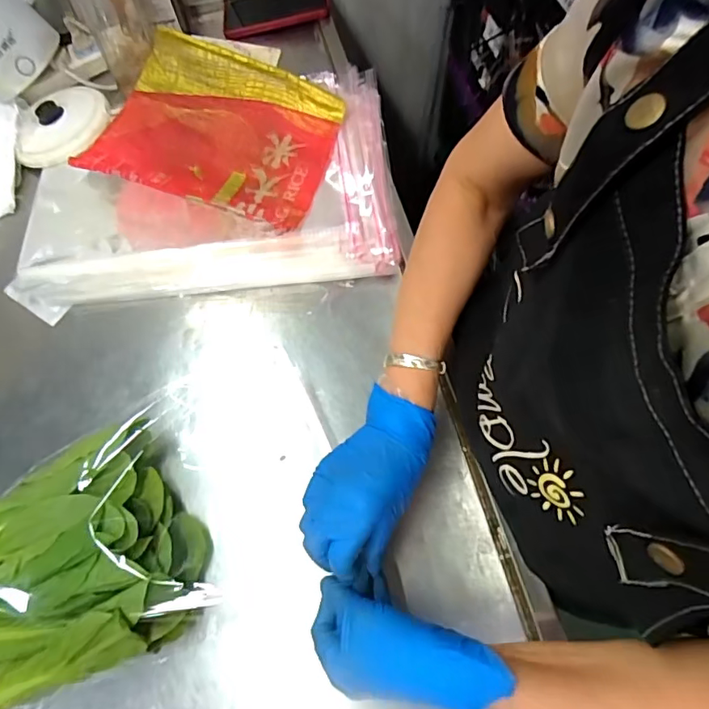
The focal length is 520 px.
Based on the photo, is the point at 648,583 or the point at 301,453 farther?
the point at 301,453

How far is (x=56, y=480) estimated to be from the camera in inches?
17.43

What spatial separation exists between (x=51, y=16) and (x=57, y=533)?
84.4 centimetres

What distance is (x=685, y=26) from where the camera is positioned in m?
0.203

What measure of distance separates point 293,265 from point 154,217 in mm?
217

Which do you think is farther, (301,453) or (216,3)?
(216,3)

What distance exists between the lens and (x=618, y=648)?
0.357 meters

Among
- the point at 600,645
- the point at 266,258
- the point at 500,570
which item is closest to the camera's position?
the point at 600,645

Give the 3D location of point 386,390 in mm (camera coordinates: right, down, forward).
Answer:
(25, 26, 429)

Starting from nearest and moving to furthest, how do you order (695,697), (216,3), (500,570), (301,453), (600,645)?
1. (695,697)
2. (600,645)
3. (500,570)
4. (301,453)
5. (216,3)

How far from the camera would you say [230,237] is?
0.622 metres

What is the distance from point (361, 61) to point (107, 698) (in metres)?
1.140

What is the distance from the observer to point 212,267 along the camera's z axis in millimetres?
587

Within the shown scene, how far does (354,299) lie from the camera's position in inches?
22.96

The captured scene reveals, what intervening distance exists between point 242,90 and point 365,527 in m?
0.575

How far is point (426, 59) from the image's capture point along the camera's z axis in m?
1.111

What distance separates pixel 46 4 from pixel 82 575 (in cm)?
88.4

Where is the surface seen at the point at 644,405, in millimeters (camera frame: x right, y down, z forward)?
(122, 20, 226)

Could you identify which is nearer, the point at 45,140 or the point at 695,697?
the point at 695,697

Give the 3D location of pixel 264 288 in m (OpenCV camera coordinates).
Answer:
(-0.105, -0.080, 0.590)

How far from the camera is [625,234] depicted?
0.230m

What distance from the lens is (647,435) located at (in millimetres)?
232

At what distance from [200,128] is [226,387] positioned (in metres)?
0.364
